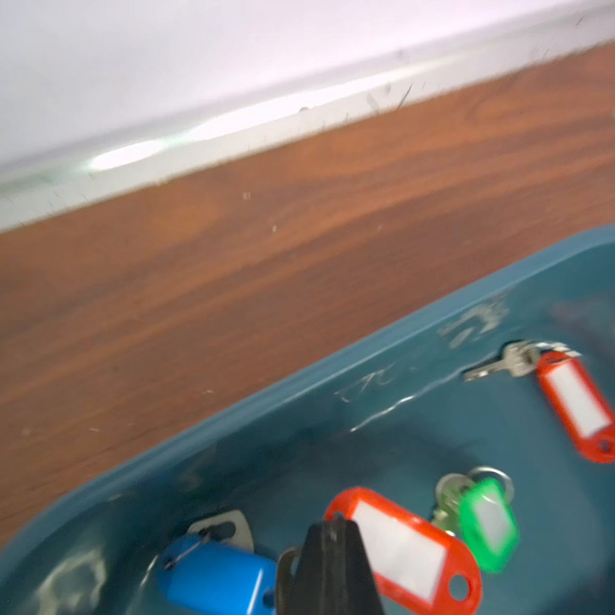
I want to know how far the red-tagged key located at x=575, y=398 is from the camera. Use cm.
15 cm.

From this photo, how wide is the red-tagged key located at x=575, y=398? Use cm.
2 cm.

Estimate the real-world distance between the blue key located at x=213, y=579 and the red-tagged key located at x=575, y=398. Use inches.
6 in.

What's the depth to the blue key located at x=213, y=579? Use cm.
12 cm.

